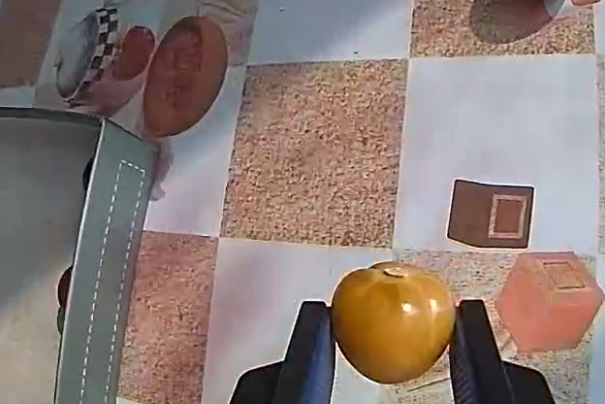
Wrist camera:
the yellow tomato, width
around 0.9 inches
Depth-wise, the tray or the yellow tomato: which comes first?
the yellow tomato
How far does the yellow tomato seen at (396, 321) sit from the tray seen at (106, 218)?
around 5.2 inches
